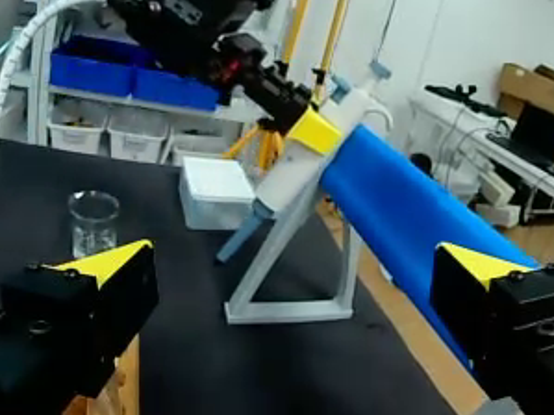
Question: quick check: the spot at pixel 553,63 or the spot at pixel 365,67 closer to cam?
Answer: Looks like the spot at pixel 365,67.

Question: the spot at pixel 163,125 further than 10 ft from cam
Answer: No

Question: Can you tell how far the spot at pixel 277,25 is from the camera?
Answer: It's roughly 6.7 ft from the lens.

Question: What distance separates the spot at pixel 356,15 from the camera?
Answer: Depth: 7.5 ft.

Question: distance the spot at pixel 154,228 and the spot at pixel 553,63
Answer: That's roughly 13.0 ft.

